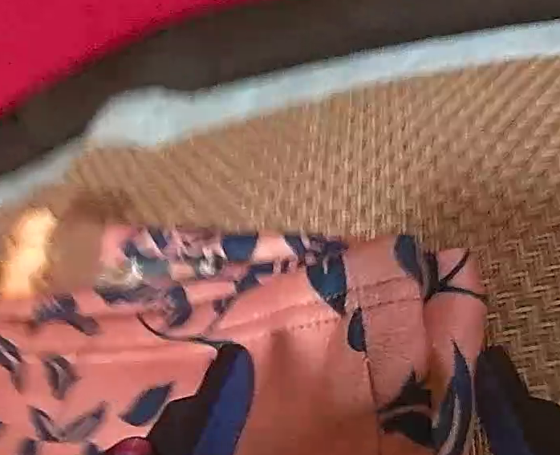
<question>Checking: how far is point x=533, y=205 from my camera right now? Answer in centimeters.</question>
<answer>17.1 cm.</answer>
<question>Depth estimate for point x=253, y=329, please. Answer in centimeters.</question>
<answer>18.3 cm.</answer>
<question>Guess how far point x=334, y=392 is from the lens. Answer in centimeters.</question>
<answer>15.1 cm.</answer>
<question>Can you tell how far point x=509, y=428 is from the camera? Answer in centimeters.</question>
<answer>8.0 cm.</answer>
<question>Work out whether point x=558, y=282 or point x=505, y=171 is the more distant one.</question>
<answer>Point x=505, y=171.</answer>
<question>Is point x=514, y=132 less than 8 cm from the camera?</question>
<answer>No.</answer>
<question>Using depth, how far is point x=334, y=392 from point x=509, y=428? Answer in centimeters.</question>
<answer>7.7 cm.</answer>
